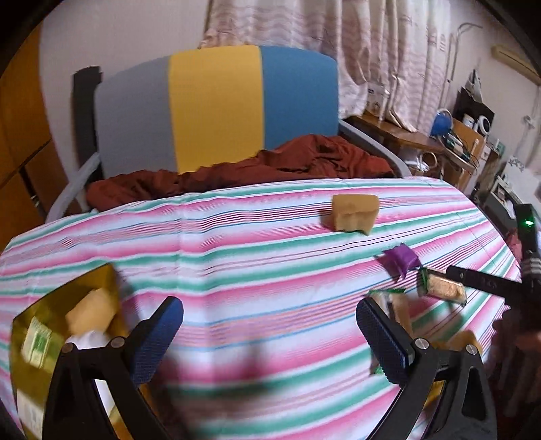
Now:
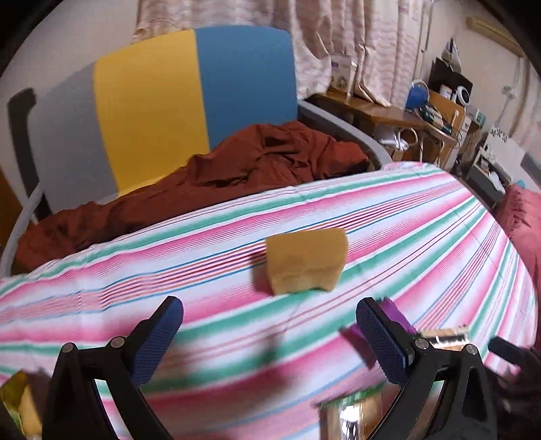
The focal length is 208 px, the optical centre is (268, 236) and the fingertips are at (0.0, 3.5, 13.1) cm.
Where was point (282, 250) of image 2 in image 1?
[343, 201]
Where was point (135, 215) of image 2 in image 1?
[232, 176]
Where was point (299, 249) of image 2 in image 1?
[353, 200]
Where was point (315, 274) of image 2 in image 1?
[360, 218]
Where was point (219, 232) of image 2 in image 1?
[296, 195]
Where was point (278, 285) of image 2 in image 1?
[339, 221]
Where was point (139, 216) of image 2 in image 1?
[235, 177]
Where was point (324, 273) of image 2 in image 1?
[365, 219]
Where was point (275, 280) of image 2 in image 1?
[339, 216]
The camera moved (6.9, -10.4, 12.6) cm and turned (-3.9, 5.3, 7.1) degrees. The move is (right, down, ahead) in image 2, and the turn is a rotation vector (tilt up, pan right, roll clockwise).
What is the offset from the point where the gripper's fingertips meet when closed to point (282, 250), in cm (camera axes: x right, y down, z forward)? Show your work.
Same point in image 1: (343, 201)
Lens distortion: small
Corrected for the turn = (343, 201) rotated by (3.9, -5.3, -7.1) degrees = (317, 180)
Disparity in y = 180 - 250 = -70 px
Pixels from centre = 180 - 236 = -56 px
Depth = (focal length * move down - pixels from centre * move ahead) / disparity = (208 * (-10.4) - (-56) * 12.6) / (-70) = (-2163.2 - (-705.6)) / (-70) = -1457.6 / (-70) = 20.8 cm
Right of the camera = (x - centre x) * depth / focal length = (282 - 268) * 20.8 / 208 = 1.4 cm
Down from the camera = (y - centre y) * depth / focal length = (250 - 236) * 20.8 / 208 = 1.4 cm
From the fingertips = (right, down, depth) - fingertips = (1.4, 1.4, 20.8) - (0.0, 3.5, 13.1) = (1.4, -2.1, 7.7) cm
If I closed now, would that point be between the fingertips? no
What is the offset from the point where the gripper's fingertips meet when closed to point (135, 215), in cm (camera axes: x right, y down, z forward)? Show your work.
Same point in image 1: (232, 176)
Lens distortion: too large to triangulate
Estimated depth: about 25.5 cm
Right of the camera: about -19.3 cm
Down from the camera: about -3.0 cm
From the fingertips = (right, down, depth) - fingertips = (-19.3, -3.0, 25.5) - (0.0, 3.5, 13.1) = (-19.3, -6.5, 12.4) cm
If I closed now, would that point be between the fingertips? no
